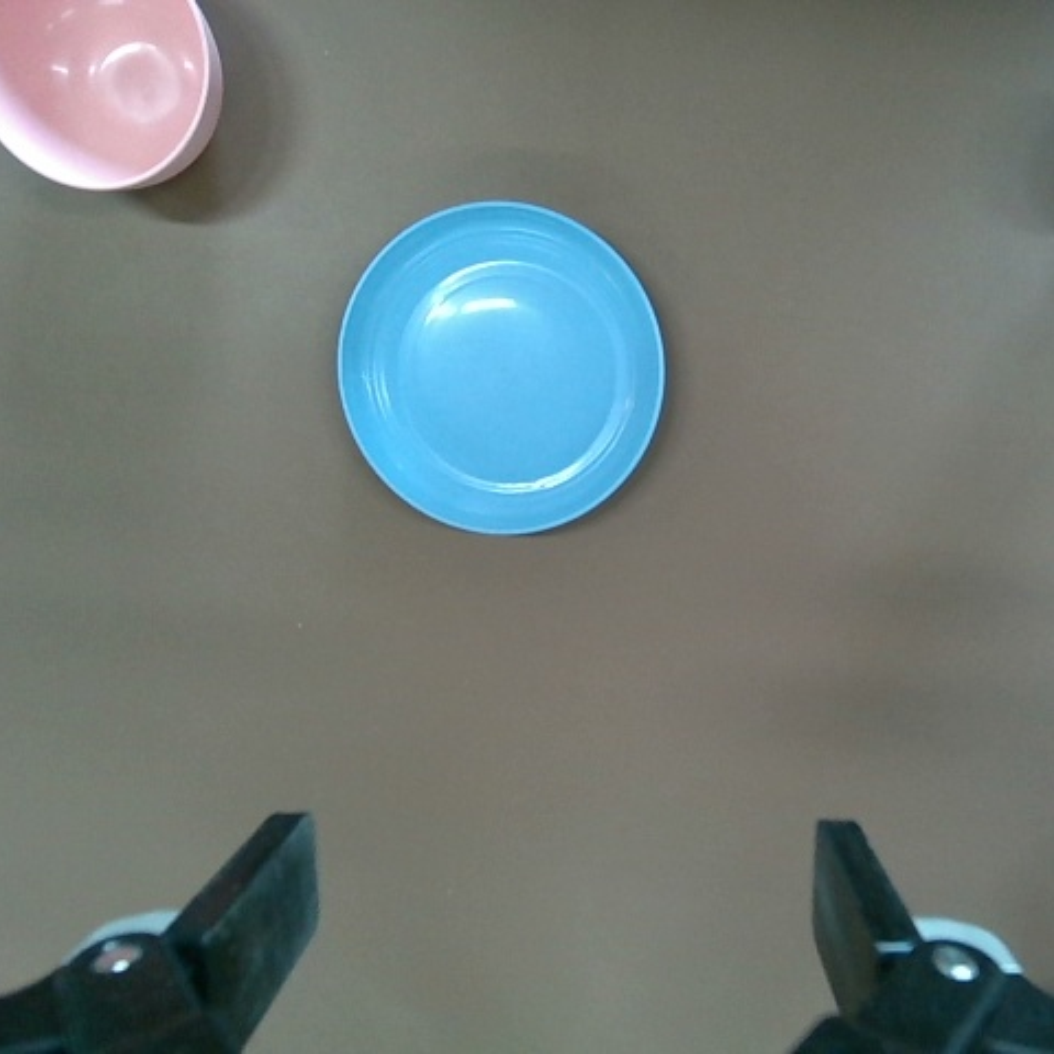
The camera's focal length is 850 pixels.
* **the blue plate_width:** 20.2 centimeters.
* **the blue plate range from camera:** 53.4 centimeters.
